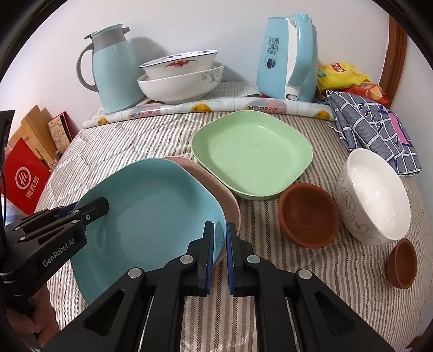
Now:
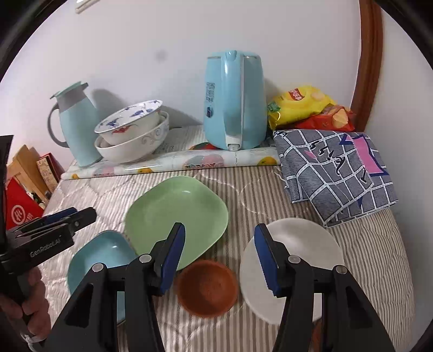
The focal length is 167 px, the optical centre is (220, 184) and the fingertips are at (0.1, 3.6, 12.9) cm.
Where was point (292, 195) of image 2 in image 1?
[349, 144]
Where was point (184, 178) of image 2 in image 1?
[256, 112]
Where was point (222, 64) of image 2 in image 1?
[291, 23]
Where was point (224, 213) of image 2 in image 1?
[307, 146]
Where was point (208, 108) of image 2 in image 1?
[269, 60]
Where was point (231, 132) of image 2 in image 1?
[294, 82]
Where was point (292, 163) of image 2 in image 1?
[348, 115]
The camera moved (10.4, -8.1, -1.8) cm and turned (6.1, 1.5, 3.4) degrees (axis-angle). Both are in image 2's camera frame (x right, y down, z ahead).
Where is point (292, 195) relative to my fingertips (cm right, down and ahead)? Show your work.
Same point in image 1: (349, 144)
Lens distortion: too large to triangulate
Depth ≈ 26.1 cm
Right of the camera ≈ 12.1 cm
Down from the camera ≈ 1.9 cm
From the fingertips = (right, down, depth) - fingertips = (12.1, 1.9, 26.1) - (0.1, 3.6, 12.9) = (12.0, -1.7, 13.2) cm
Would the fingertips close on that exact spot? no
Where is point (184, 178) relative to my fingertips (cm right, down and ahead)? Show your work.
Same point in image 1: (256, 112)
Lens distortion: small
Corrected for the turn = (256, 112) rotated by (-6.1, -1.5, -3.4) degrees = (247, 131)
Shift in x = 247 - 184 = 63 px
Pixels from centre = 247 - 220 = 27 px
Depth = (focal length × move right - pixels from centre × move ahead) / shift = (167 × 10.4 - 27 × (-1.8)) / 63 = (1736.8 - (-48.6)) / 63 = 1785.4 / 63 = 28.3 cm
Right of the camera = (x - centre x) × depth / focal length = (184 - 220) × 28.3 / 167 = -6.1 cm
Down from the camera = (y - centre y) × depth / focal length = (178 - 184) × 28.3 / 167 = -1.0 cm
From the fingertips = (right, down, depth) - fingertips = (-6.1, -1.0, 28.3) - (0.1, 3.6, 12.9) = (-6.2, -4.6, 15.4) cm
Would the fingertips close on that exact spot? no
